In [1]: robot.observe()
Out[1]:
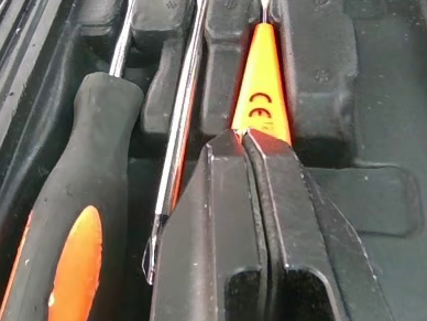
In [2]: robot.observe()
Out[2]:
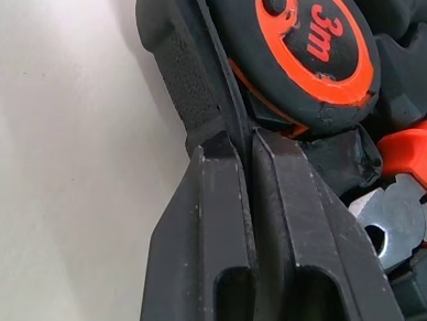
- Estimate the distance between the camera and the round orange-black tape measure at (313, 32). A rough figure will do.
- 118 mm.
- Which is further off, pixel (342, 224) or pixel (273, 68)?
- Pixel (273, 68) lies farther out.
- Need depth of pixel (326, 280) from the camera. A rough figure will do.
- It's roughly 62 mm from the lens.
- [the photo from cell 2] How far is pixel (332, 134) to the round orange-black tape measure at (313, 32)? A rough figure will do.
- About 29 mm, straight-line.
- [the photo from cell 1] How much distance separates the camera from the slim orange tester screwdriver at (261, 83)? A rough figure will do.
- Somewhere near 112 mm.
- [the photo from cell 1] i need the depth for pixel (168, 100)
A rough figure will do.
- 115 mm, roughly.
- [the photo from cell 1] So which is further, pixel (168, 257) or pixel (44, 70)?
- Looks like pixel (44, 70).
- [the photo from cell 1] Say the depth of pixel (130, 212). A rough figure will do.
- The depth is 104 mm.
